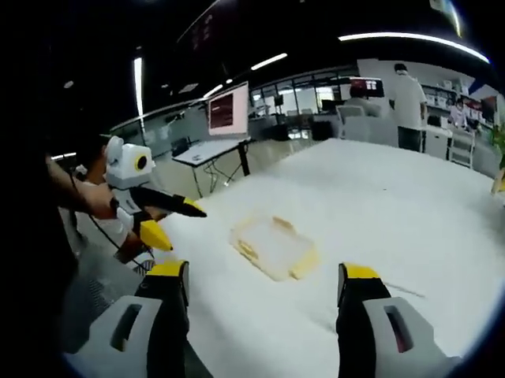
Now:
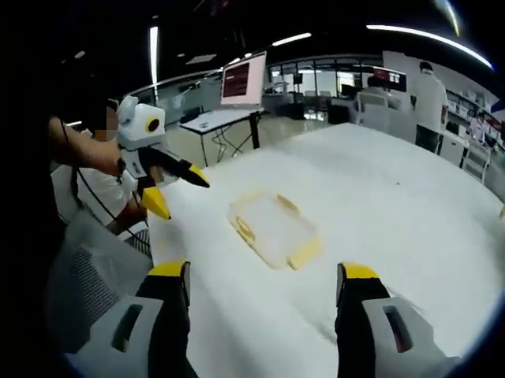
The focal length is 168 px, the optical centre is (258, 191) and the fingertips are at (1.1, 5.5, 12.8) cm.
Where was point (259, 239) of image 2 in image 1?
[261, 257]
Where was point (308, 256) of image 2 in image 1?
[308, 266]
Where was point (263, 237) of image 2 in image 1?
[265, 255]
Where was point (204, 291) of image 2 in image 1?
[211, 310]
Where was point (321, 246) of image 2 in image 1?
[319, 257]
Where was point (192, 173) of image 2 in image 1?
[188, 205]
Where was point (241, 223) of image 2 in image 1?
[244, 245]
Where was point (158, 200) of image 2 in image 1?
[157, 232]
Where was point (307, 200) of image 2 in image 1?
[300, 218]
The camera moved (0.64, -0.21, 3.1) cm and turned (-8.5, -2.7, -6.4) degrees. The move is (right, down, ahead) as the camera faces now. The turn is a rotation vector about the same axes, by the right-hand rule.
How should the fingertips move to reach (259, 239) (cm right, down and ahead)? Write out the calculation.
Same point in image 1: (261, 257)
Lens distortion: small
Without the rotation = (261, 257) rotated by (8.5, 2.7, 6.4) degrees = (263, 230)
Parallax in y = 230 - 239 = -9 px, too small to triangulate
Depth by eye ≈ 28.4 cm
Right of the camera = (x - centre x) × depth / focal length = (259 - 258) × 28.4 / 168 = 0.2 cm
Down from the camera = (y - centre y) × depth / focal length = (239 - 191) × 28.4 / 168 = 8.1 cm
Offset = (right, down, depth) - fingertips = (0.2, 8.1, 28.4) - (1.1, 5.5, 12.8) = (-0.9, 2.6, 15.6) cm
Between the fingers? no
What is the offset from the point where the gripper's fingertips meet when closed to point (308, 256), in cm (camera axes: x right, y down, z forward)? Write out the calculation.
Same point in image 1: (308, 266)
Lens distortion: too large to triangulate
Depth by eye ≈ 24.3 cm
Right of the camera ≈ 8.0 cm
Down from the camera ≈ 10.2 cm
Offset = (right, down, depth) - fingertips = (8.0, 10.2, 24.3) - (1.1, 5.5, 12.8) = (6.9, 4.7, 11.5) cm
Between the fingers? no
